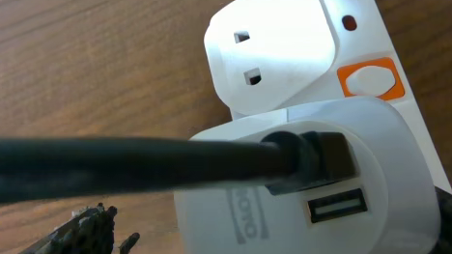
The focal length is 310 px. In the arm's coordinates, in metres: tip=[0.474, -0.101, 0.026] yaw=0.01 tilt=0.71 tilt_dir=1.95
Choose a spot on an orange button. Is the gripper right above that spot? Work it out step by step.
Orange button: at (385, 63)
Where the gripper would land: (245, 226)
Gap right in the picture: about 0.046 m
Gap up in the picture: about 0.055 m
Picture right, in the arm's axes = (cos(yaw), sin(yaw)) = (cos(0.01), sin(0.01)) = (1.000, 0.010)
Picture up, in the arm's axes = (-sin(yaw), cos(yaw)) = (-0.010, 1.000)
Move = gap right * picture right + gap up * picture up = 0.046 * (1.000, 0.010) + 0.055 * (-0.010, 1.000) = (0.045, 0.055) m
New position = tip + move = (0.474, -0.101) + (0.045, 0.055) = (0.519, -0.046) m
Length of the move = sqrt(0.045^2 + 0.055^2) = 0.071 m
Lined up (within 0.02 m)? 0.071 >= 0.02, so no
